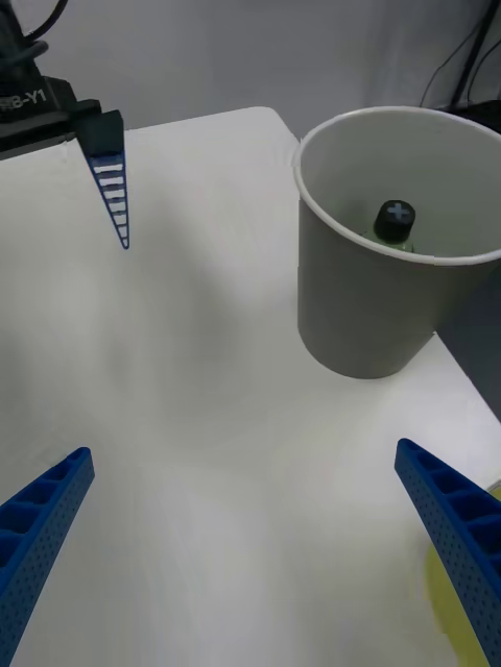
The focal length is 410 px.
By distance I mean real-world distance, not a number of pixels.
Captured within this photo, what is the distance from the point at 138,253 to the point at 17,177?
0.30 meters

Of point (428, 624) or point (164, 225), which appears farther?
point (164, 225)

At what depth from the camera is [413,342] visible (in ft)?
1.37

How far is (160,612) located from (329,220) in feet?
1.20

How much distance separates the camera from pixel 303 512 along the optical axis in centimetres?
41.1

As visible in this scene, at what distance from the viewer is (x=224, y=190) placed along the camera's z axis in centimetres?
68.6

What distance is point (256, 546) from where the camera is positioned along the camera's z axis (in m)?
0.39

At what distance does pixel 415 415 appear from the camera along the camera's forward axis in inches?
18.34

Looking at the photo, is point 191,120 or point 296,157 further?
point 191,120

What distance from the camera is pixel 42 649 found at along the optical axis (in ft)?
1.14

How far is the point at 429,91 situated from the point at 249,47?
1.01 m

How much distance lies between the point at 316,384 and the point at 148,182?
458 millimetres

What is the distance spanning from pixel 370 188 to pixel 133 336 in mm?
336

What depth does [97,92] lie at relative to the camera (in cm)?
146.8

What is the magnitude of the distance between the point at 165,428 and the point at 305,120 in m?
1.83

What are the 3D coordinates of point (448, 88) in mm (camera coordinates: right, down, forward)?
(1007, -1243, 2020)

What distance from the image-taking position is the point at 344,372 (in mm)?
489

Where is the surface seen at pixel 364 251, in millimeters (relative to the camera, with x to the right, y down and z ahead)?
(88, -63, 304)

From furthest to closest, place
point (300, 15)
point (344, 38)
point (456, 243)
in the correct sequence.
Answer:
point (344, 38) → point (300, 15) → point (456, 243)

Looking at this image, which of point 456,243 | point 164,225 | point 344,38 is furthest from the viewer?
point 344,38

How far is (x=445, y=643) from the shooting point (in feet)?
1.15

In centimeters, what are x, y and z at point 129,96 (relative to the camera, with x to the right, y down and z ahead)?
(-43.5, -90.2, 152.0)

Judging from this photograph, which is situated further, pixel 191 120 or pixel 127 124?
pixel 127 124
